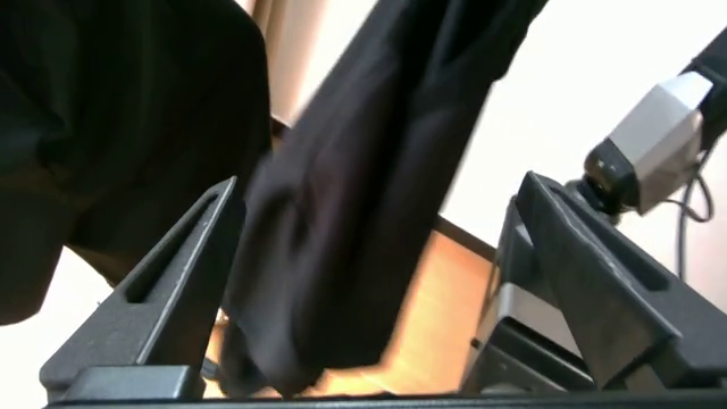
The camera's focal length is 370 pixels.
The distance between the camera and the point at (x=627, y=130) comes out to 437 millimetres.
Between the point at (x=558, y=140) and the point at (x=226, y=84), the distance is 1231 millimetres.
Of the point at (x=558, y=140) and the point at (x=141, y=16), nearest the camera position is the point at (x=141, y=16).
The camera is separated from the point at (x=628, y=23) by 1052 millimetres.
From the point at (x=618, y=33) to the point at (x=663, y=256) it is 816 millimetres.
